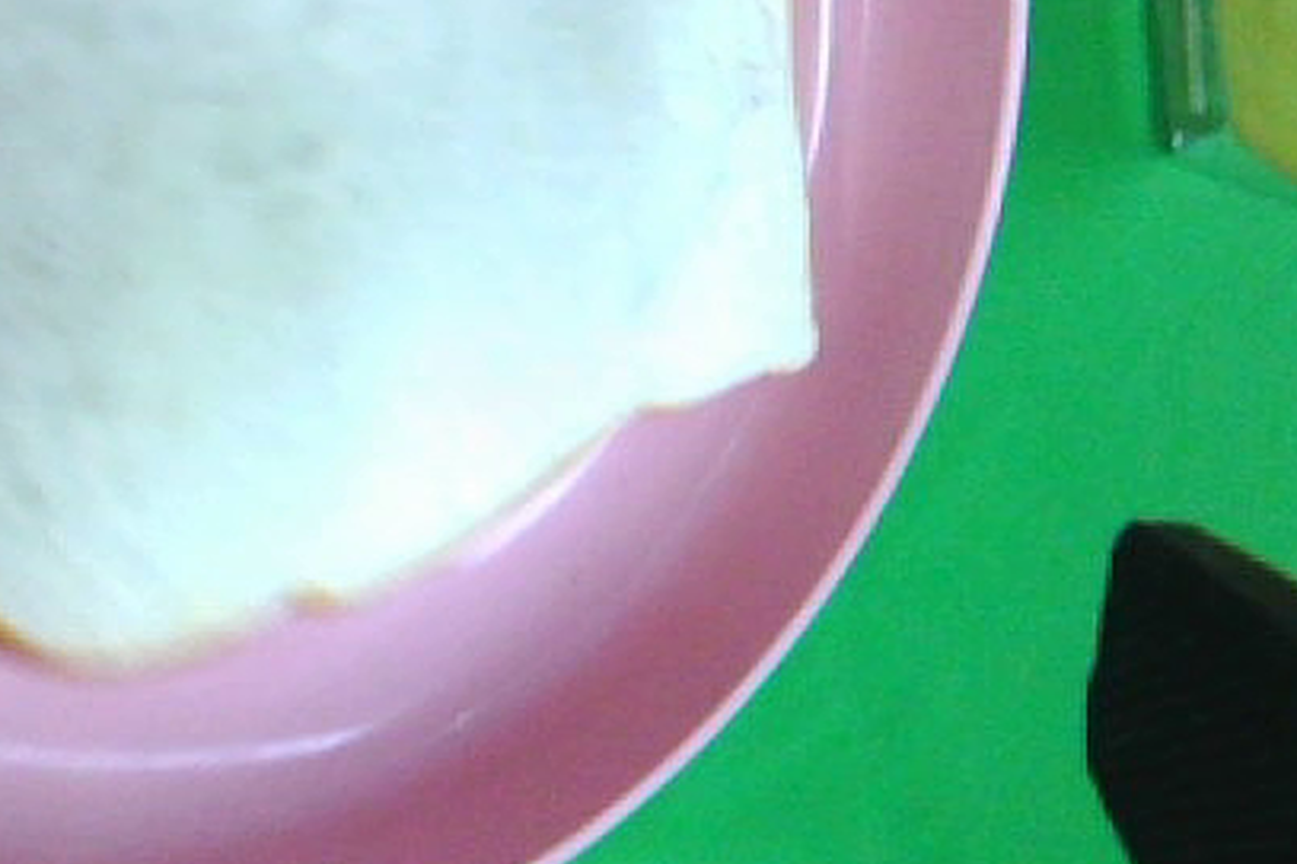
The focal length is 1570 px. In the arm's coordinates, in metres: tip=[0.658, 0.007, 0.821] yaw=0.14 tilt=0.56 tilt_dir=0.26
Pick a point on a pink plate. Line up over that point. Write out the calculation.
Pink plate: at (237, 827)
Where the gripper would land: (217, 426)
Gap right in the image ≈ 0.012 m
Gap up in the image ≈ -0.066 m
Image right, in the arm's axes = (cos(yaw), sin(yaw)) = (cos(0.14), sin(0.14)) = (0.990, 0.140)
Image up, in the arm's axes = (-sin(yaw), cos(yaw)) = (-0.140, 0.990)
Move = gap right × image right + gap up × image up = 0.012 × (0.990, 0.140) + (-0.066) × (-0.140, 0.990) = (0.021, -0.064) m
New position = tip + move = (0.658, 0.007) + (0.021, -0.064) = (0.679, -0.057) m
Distance to move = √(0.021² + (-0.064)²) = 0.067 m
Already lined up (within 0.02 m)? 0.067 ≥ 0.02, so no
